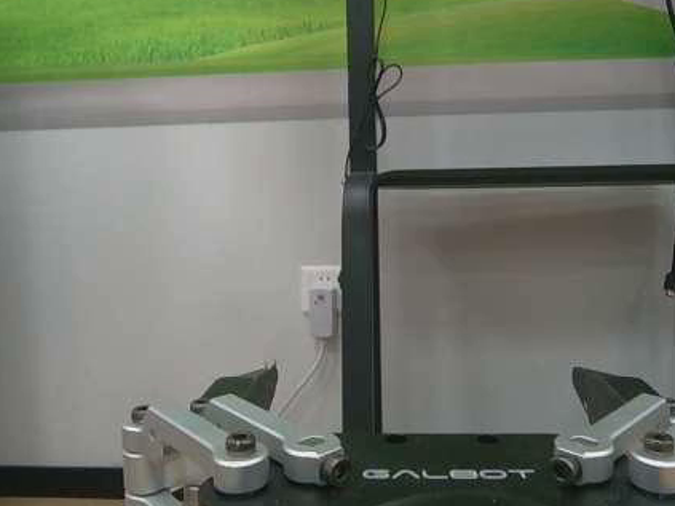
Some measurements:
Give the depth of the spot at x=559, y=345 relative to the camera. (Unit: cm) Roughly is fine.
107 cm.

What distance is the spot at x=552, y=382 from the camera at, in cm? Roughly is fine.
107 cm.

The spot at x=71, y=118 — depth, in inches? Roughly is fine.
46 in.

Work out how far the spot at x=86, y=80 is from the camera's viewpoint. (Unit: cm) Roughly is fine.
116 cm.

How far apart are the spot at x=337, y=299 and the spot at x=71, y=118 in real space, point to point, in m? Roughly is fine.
0.58 m.

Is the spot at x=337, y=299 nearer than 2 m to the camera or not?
Yes.

